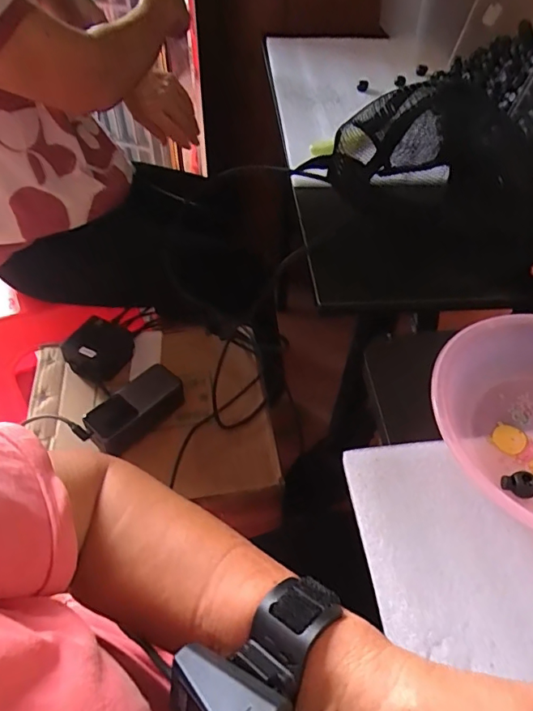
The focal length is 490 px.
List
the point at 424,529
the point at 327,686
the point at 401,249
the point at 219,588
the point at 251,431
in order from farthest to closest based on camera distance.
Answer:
the point at 251,431 > the point at 401,249 > the point at 424,529 > the point at 219,588 > the point at 327,686

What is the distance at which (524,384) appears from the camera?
1.284 ft

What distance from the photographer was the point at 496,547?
31.2 centimetres

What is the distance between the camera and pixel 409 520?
32.2cm

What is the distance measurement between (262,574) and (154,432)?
42.8 cm

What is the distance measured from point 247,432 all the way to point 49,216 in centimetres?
41.8

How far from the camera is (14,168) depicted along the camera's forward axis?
2.144ft

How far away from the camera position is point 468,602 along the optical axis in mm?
289

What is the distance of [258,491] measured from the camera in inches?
24.67

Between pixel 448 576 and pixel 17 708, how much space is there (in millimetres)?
234

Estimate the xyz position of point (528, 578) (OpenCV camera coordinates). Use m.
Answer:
(0.160, 0.136, 0.301)

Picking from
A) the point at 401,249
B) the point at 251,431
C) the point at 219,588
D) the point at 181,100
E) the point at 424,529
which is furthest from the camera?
the point at 181,100

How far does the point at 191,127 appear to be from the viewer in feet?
2.57

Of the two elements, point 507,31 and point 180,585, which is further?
point 507,31

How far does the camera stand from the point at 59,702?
0.634ft

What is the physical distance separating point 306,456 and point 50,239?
0.55 m

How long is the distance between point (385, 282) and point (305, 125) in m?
0.29

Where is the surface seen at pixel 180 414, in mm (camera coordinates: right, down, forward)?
(-121, 83, 694)

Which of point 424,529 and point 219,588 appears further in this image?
point 424,529

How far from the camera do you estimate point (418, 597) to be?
29.2 cm

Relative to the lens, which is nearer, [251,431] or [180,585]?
[180,585]

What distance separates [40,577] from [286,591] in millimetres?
125

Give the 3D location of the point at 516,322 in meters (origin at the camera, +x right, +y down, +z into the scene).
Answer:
(0.197, -0.026, 0.390)
